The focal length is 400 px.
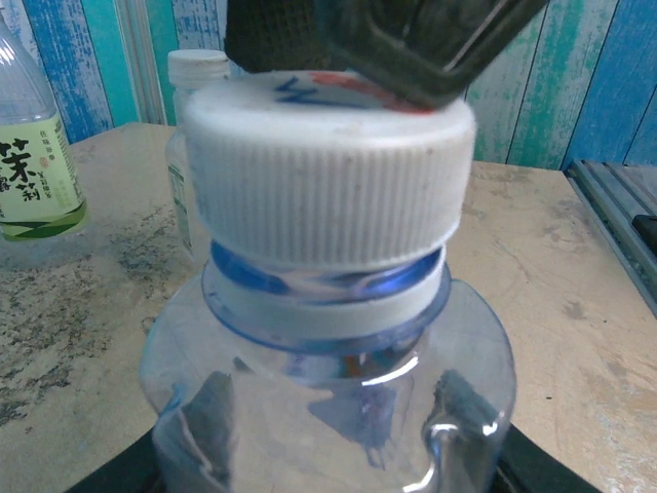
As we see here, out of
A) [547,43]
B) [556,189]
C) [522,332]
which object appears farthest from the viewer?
[547,43]

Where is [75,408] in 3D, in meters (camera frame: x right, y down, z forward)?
(-0.141, 0.089, 0.219)

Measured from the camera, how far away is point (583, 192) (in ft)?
1.770

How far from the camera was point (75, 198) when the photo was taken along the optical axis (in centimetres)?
31.8

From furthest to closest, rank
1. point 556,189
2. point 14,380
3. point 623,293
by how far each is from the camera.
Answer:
point 556,189 → point 623,293 → point 14,380

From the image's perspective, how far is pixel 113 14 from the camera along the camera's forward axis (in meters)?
0.649

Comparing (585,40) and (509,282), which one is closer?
(509,282)

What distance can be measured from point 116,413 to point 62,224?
17.4 centimetres

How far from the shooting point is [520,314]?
0.977ft

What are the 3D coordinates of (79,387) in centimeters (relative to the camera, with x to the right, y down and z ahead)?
(-14.6, 8.2, 23.0)

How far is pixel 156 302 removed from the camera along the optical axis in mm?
298

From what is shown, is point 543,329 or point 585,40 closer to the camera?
point 543,329

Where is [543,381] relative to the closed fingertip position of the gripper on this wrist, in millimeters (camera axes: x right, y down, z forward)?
(131, 50, 150)

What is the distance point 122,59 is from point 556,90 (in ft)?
2.293

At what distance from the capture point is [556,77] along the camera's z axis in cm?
56.1

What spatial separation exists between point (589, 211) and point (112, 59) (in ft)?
2.450

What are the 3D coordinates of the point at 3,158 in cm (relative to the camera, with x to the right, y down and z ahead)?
(-22.7, -6.1, 27.5)

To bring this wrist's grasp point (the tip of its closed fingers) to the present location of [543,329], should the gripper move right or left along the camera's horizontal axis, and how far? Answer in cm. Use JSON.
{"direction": "right", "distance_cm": 15.2}

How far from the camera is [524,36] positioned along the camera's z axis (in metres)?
0.545

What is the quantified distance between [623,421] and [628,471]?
0.107 ft

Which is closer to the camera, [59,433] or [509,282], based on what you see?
[59,433]

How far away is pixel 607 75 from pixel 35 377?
0.711m

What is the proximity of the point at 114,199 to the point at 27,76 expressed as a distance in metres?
0.182

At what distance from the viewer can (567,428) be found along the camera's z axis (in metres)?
0.218

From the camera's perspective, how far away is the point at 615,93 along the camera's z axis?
55.6cm

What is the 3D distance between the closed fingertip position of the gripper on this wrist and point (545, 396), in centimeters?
19.7

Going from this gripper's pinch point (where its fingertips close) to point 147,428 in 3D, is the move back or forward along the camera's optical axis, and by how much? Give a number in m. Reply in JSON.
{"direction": "forward", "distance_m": 0.115}
